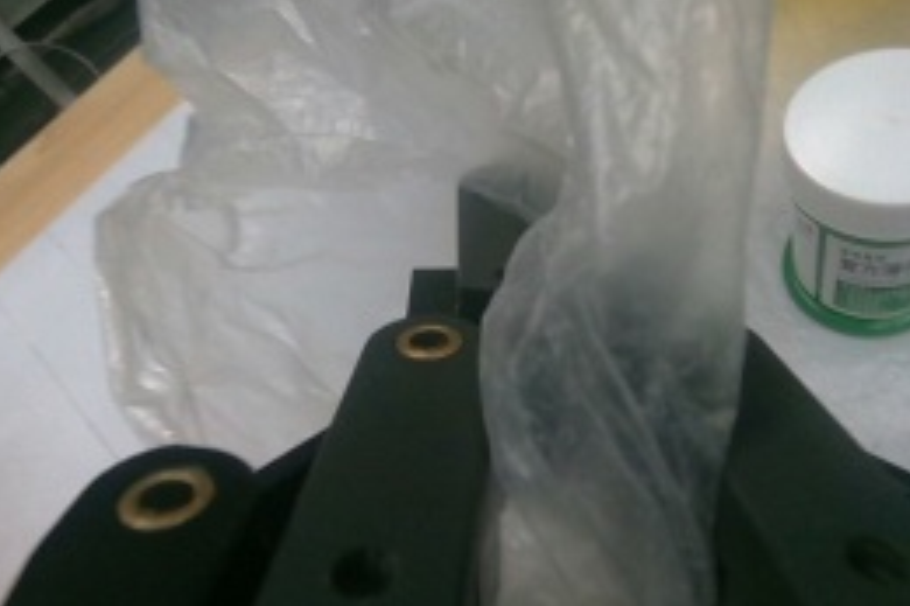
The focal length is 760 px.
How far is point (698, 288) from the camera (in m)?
0.08
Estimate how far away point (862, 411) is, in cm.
17.2
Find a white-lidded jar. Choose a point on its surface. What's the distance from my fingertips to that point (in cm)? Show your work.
Where the fingertips would meet: pixel (517, 245), depth: about 10.8 cm
White-lidded jar: pixel (897, 127), depth: about 14.5 cm
Forward = object depth - fingertip depth = 14.5 - 10.8 = 3.7 cm
Right of the fingertips: about 7.4 cm
Down from the fingertips: about -2.4 cm
Straight-line distance = sqrt(forward^2 + right^2 + down^2) = sqrt(3.7^2 + 7.4^2 + (-2.4)^2) = 8.6 cm
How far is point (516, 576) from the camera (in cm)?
6.7
